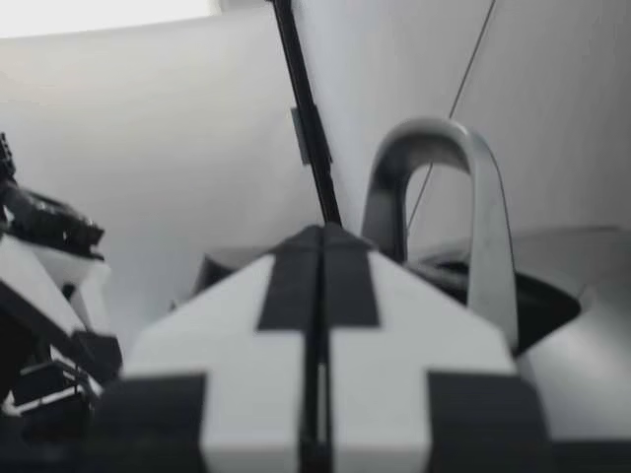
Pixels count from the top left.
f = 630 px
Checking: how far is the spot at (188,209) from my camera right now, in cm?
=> 93.2 centimeters, roughly.
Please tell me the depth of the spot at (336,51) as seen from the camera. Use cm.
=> About 74.9 centimeters.
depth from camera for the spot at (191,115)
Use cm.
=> Its depth is about 89.9 centimeters.
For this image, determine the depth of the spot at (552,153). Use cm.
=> Maybe 46.1 centimeters.
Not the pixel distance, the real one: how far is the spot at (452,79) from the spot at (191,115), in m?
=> It comes to 0.457 meters.
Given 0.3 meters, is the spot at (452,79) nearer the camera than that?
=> No
